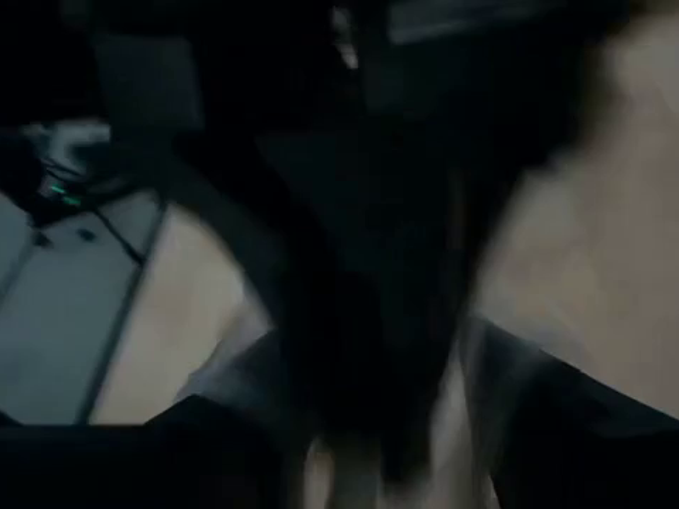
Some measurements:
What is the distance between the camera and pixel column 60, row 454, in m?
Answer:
Approx. 0.034 m.
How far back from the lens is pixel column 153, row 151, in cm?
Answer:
Approx. 7.2 cm.
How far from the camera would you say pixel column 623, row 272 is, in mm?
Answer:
Approx. 282 mm.
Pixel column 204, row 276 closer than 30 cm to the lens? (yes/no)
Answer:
No.
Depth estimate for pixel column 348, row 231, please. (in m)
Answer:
Approx. 0.071 m.
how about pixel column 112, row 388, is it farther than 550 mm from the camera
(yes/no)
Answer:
No.
